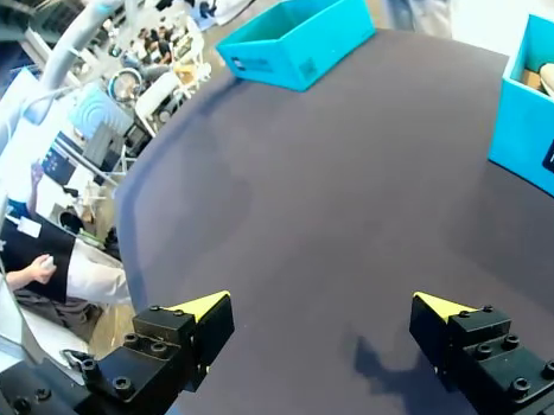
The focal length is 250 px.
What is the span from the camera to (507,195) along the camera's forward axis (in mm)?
218

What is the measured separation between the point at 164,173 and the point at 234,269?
17.42 inches

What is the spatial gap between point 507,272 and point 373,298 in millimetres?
169

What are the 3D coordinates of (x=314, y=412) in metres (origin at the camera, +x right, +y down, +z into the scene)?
(0.032, 0.252, 0.228)

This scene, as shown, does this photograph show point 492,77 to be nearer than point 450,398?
No

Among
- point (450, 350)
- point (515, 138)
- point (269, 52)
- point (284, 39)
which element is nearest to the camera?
point (450, 350)

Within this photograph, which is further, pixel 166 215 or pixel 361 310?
pixel 166 215

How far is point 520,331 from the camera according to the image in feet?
0.481

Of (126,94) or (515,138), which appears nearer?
(515,138)

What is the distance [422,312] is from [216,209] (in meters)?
0.430

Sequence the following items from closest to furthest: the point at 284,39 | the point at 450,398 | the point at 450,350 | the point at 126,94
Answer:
the point at 450,350 < the point at 450,398 < the point at 284,39 < the point at 126,94

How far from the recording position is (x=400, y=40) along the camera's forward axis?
465 mm

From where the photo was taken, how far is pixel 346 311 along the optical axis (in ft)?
0.895

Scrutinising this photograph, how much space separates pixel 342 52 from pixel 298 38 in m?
0.144

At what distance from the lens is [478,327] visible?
5.3 centimetres

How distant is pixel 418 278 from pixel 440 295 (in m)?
0.035

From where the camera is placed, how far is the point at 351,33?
1.616 feet

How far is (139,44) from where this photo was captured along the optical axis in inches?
150.37

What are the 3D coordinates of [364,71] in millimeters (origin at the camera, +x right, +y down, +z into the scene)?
(179, -299, 461)

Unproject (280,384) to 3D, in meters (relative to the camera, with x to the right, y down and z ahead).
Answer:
(-0.006, 0.230, 0.267)

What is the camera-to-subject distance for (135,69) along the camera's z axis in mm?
2574

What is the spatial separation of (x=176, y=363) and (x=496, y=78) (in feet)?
1.892

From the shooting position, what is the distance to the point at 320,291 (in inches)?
11.87
